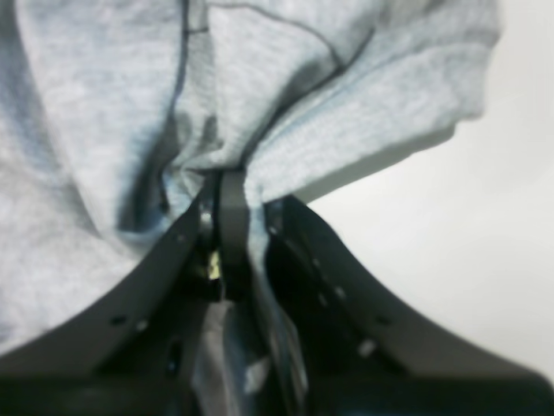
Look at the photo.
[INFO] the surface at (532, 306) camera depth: 10.4cm
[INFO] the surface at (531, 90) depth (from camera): 9.7cm
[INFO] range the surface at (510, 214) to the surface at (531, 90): 3.8cm
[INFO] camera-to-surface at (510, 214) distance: 10.2cm
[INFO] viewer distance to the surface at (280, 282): 8.9cm
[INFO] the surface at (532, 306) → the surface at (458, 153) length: 5.6cm
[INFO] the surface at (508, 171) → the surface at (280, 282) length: 7.9cm
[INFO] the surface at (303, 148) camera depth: 10.4cm
